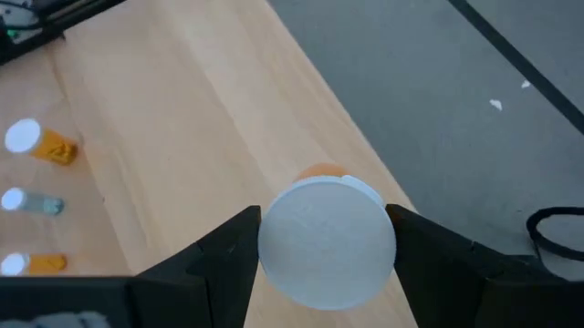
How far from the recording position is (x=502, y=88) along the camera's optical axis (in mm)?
1291

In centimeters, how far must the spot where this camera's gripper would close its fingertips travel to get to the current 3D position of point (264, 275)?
13.6

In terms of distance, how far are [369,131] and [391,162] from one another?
0.536ft

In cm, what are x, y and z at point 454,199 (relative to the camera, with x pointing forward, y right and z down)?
(117.3, 64.6, 13.3)

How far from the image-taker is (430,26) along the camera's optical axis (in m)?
1.409

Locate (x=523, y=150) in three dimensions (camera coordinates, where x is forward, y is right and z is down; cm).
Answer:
(120.5, 94.9, -6.2)

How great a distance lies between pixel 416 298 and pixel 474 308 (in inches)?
0.97

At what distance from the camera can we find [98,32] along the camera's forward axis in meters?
0.297

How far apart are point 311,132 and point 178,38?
164 mm

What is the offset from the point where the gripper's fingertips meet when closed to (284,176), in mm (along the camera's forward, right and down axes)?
(135, -18, -10)

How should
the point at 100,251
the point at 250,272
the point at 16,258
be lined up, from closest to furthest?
the point at 250,272
the point at 16,258
the point at 100,251

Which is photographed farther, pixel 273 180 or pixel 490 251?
pixel 273 180

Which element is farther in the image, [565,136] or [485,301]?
[565,136]

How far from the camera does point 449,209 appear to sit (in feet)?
3.814

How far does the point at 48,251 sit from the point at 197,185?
0.975 ft

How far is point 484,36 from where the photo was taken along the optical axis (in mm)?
1372

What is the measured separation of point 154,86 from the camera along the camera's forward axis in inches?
10.81

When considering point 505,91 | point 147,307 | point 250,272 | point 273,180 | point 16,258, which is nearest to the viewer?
point 147,307

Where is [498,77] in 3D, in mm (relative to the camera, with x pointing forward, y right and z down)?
(1306, 918, -393)

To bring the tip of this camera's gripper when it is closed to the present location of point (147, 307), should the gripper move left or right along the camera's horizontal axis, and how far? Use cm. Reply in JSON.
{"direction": "left", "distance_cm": 3.0}

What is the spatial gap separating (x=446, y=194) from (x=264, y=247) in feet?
4.102

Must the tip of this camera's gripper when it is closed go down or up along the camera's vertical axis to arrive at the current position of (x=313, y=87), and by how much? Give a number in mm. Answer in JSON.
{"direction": "up", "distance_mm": 88}

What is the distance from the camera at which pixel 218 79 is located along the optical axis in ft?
0.892

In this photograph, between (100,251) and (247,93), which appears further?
(100,251)

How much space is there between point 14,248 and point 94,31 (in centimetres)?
31.4

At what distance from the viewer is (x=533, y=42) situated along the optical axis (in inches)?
52.90

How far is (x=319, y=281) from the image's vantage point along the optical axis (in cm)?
9.9
